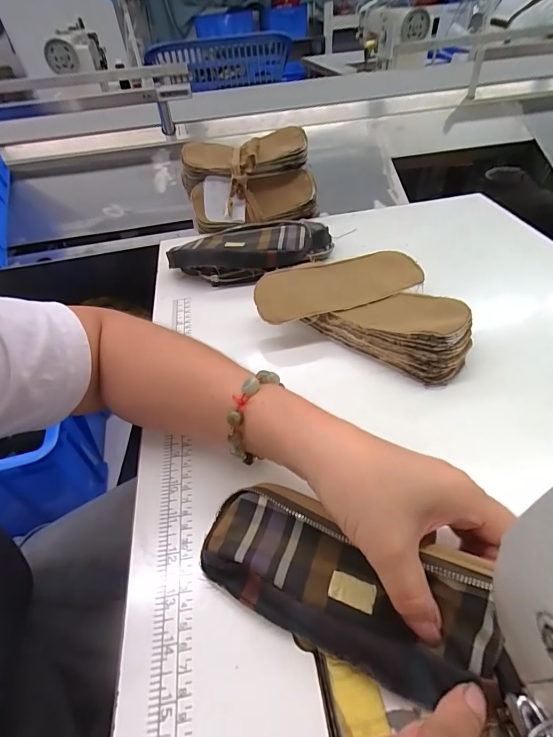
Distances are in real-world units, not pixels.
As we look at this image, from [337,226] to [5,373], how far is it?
473 millimetres

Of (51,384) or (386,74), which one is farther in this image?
(386,74)

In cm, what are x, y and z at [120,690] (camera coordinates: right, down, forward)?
(-8.6, 17.8, 20.1)

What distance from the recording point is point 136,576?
0.24 m

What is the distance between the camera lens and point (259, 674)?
0.663ft

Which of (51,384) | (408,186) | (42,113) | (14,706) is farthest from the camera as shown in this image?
(408,186)

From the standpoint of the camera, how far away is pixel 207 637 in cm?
21.6

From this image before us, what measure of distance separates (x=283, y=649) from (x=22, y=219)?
842mm

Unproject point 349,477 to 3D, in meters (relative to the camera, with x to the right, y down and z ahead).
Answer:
(0.039, 0.058, 0.195)

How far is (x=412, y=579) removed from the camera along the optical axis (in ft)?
0.60

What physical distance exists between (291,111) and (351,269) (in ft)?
2.04

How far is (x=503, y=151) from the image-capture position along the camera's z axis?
0.84 m

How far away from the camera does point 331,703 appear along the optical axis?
193 mm

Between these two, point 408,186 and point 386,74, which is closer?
point 408,186

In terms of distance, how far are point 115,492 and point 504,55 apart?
3.920ft

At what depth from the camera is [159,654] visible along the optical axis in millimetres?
211

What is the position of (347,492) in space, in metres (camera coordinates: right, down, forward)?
(0.038, 0.066, 0.194)

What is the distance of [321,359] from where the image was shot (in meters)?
0.37

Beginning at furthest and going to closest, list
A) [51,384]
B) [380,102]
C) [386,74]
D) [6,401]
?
[386,74] → [380,102] → [51,384] → [6,401]

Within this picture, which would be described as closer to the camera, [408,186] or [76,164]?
[76,164]

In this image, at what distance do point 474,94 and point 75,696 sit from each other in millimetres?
1238

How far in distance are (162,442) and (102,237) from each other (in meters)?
0.56

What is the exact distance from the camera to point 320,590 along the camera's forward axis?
208 millimetres
